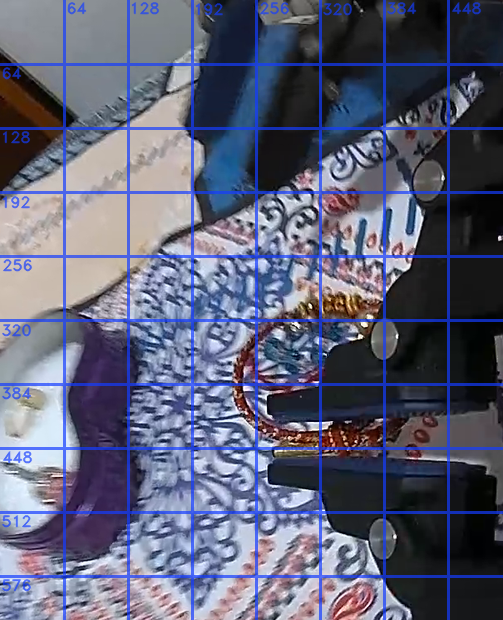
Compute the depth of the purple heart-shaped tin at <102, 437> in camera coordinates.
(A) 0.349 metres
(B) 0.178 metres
B

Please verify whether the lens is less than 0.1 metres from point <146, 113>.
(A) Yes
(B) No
B

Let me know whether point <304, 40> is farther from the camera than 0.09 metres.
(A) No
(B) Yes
B

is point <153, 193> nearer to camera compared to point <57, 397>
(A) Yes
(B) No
B

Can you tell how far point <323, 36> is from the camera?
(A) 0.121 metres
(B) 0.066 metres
A

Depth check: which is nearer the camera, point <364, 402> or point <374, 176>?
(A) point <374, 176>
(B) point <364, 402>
B

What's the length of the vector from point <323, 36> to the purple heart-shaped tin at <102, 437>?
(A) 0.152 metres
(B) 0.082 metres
A

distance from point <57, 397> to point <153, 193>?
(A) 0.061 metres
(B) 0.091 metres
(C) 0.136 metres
C

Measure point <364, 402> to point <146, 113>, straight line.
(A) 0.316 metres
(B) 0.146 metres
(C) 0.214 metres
A

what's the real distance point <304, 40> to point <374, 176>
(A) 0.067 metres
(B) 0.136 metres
A

